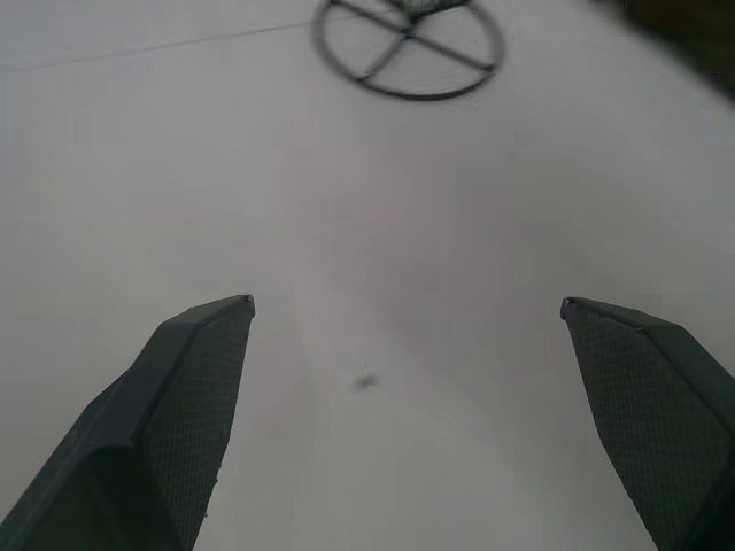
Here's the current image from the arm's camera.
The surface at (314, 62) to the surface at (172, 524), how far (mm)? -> Roughly 284 mm.
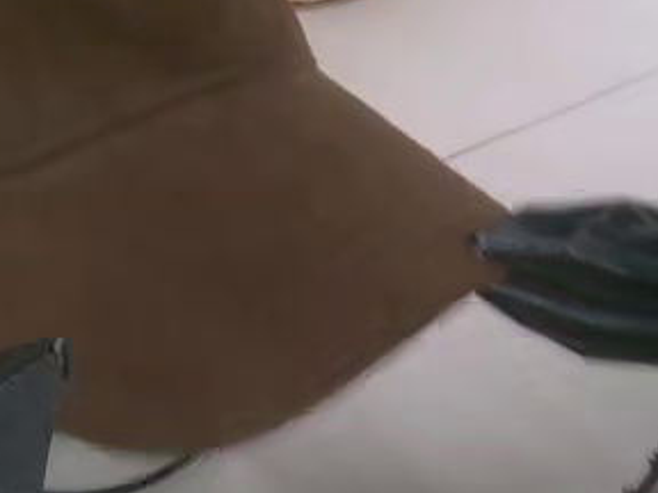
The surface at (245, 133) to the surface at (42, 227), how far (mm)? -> Roughly 60 mm.
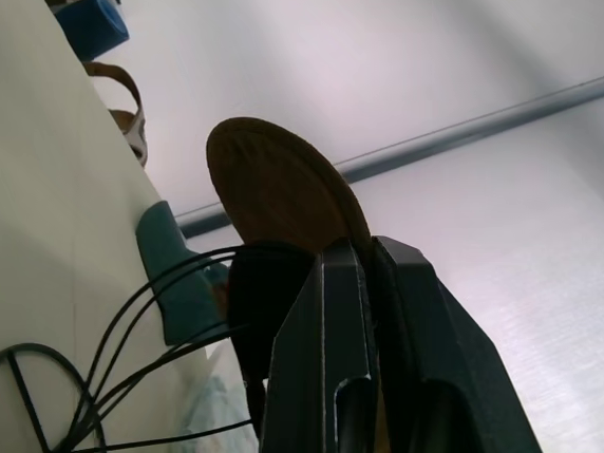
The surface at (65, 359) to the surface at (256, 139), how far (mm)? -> Roughly 216 mm.
